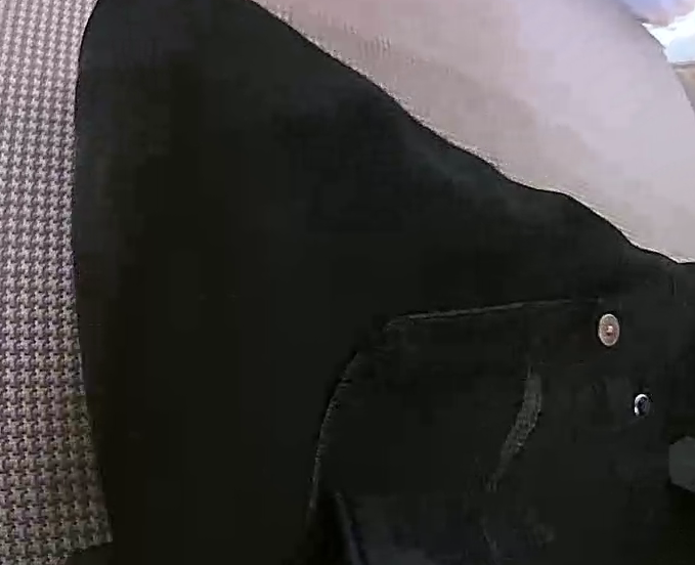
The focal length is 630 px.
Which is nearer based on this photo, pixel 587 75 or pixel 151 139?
pixel 151 139

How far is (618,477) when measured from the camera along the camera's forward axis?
197 mm

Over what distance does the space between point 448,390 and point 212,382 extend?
6.7cm

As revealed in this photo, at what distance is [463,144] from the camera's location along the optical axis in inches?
10.13

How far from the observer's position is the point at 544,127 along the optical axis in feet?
1.044

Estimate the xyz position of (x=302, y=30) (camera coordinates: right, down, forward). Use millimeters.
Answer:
(-14, -93, 219)

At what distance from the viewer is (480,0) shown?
334 mm

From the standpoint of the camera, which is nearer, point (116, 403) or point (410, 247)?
point (116, 403)

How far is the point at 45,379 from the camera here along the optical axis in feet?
0.400

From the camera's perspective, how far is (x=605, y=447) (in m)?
0.195

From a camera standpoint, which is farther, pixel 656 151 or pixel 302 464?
pixel 656 151

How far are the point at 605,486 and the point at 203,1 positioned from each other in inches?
7.47

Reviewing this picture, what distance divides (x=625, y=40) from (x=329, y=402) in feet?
1.817

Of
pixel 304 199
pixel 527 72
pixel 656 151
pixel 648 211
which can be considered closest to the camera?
pixel 304 199

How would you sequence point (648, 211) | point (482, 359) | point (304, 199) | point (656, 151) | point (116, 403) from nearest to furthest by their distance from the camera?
point (116, 403), point (304, 199), point (482, 359), point (648, 211), point (656, 151)

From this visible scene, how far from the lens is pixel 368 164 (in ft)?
0.502

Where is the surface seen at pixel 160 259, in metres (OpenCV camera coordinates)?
(-0.036, -0.005, 0.119)

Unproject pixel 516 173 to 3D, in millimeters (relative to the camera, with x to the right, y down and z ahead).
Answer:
(78, -50, 279)

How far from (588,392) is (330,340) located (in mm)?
101

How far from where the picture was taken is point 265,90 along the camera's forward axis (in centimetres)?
14.4

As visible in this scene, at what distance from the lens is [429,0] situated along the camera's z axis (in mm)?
293

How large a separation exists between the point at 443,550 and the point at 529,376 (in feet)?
0.182

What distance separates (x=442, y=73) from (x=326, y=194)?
15.2cm
